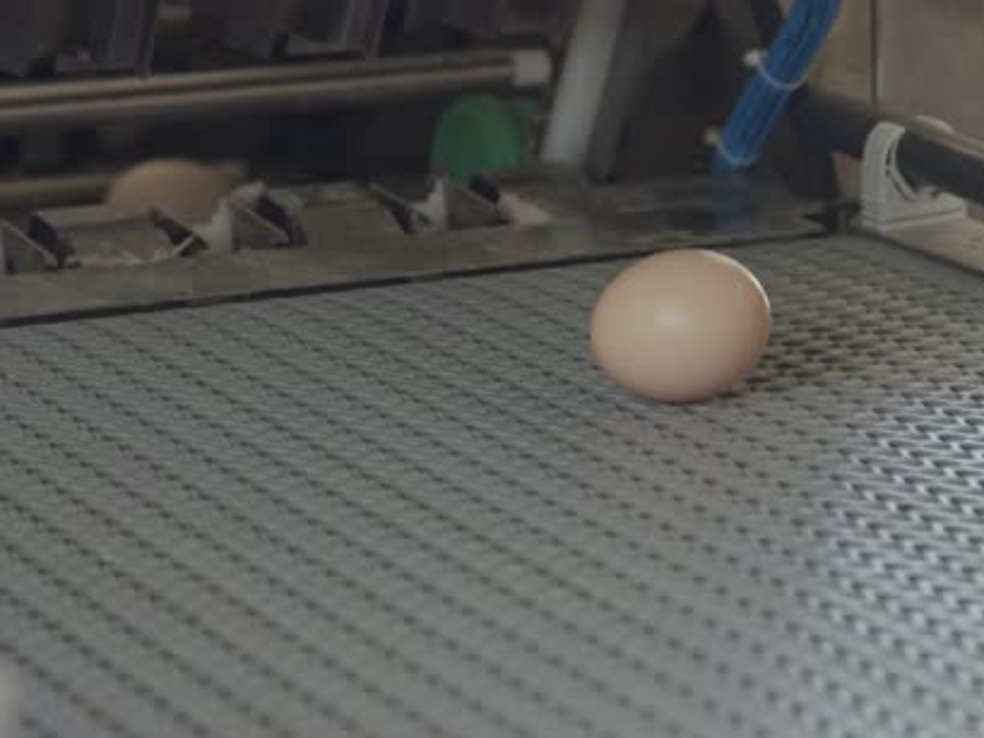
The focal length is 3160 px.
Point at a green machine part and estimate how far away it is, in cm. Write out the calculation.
Position in the image: (482, 135)
Edge pixels: (431, 157), (537, 109)
Apparent size = sqrt((537 - 431)^2 + (157 - 109)^2) = 116 px
True size ≈ 4.6 cm
Depth = focal length * true size / apparent size = 3160 * 4.6 / 116 = 125.3 cm
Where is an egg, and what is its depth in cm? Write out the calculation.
Position in the image: (682, 325)
Edge pixels: (590, 344), (771, 308)
Apparent size = sqrt((771 - 590)^2 + (344 - 308)^2) = 185 px
True size ≈ 5.5 cm
Depth = focal length * true size / apparent size = 3160 * 5.5 / 185 = 93.9 cm
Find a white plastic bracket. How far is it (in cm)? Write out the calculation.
Position in the image: (898, 188)
Edge pixels: (867, 138), (925, 222)
Apparent size = sqrt((925 - 867)^2 + (222 - 138)^2) = 102 px
True size ≈ 3.6 cm
Depth = focal length * true size / apparent size = 3160 * 3.6 / 102 = 111.5 cm
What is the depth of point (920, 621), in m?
0.84
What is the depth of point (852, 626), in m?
0.84
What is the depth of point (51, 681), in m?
0.81
